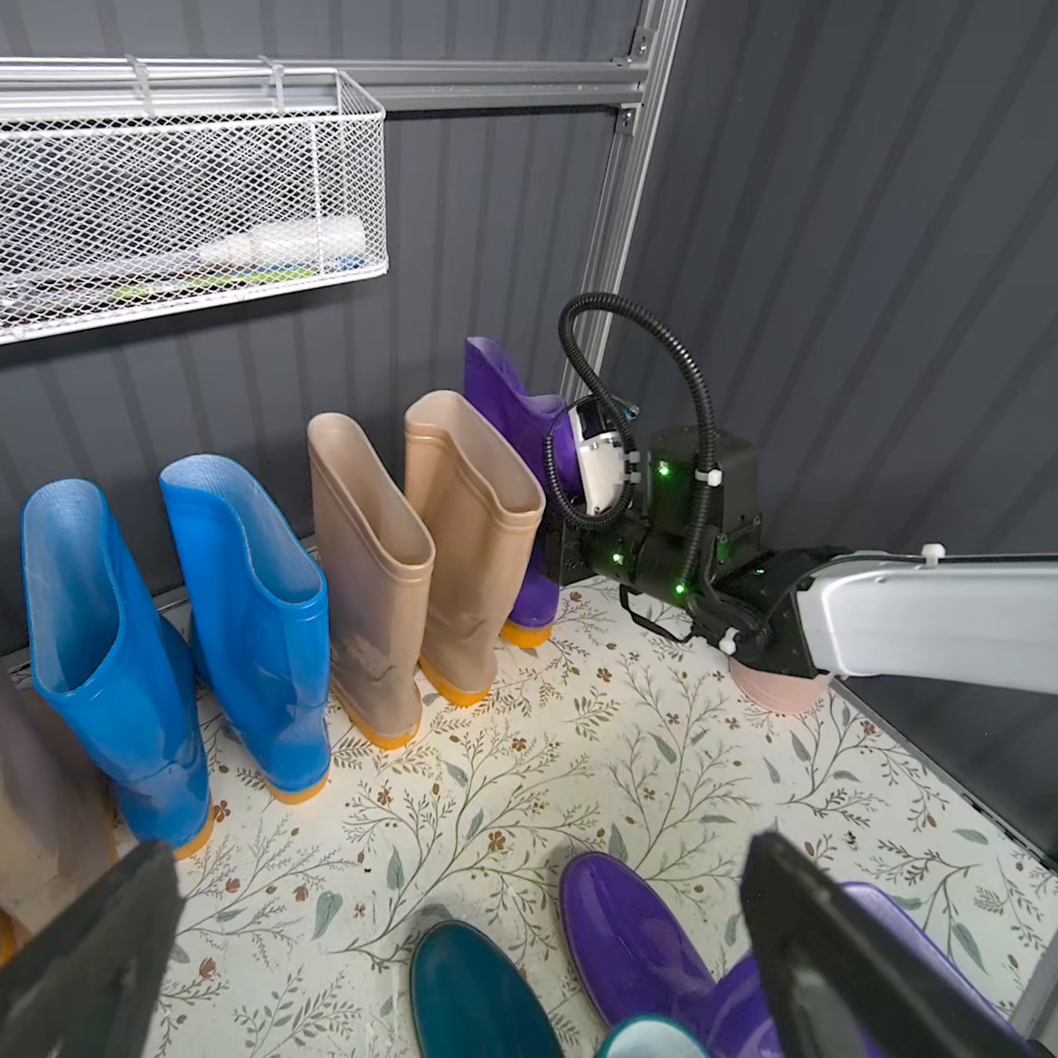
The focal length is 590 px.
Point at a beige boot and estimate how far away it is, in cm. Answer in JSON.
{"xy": [470, 487], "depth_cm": 45.1}
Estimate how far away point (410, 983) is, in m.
0.420
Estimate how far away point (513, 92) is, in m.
0.578
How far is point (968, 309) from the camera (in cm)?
50.2
